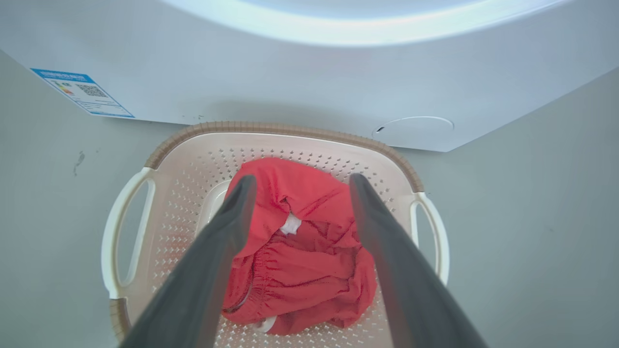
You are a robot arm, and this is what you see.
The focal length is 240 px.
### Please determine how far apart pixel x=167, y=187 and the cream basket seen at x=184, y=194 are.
It comes to 0.040 meters.

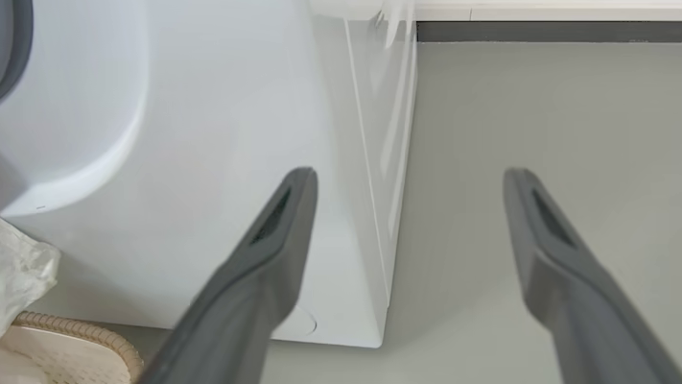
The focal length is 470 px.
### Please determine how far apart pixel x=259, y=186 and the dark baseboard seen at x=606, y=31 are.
It comes to 0.741 meters.

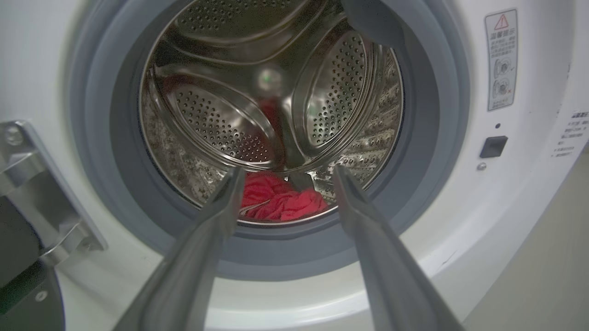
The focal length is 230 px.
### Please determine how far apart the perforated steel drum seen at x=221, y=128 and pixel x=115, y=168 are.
It comes to 0.429 meters.

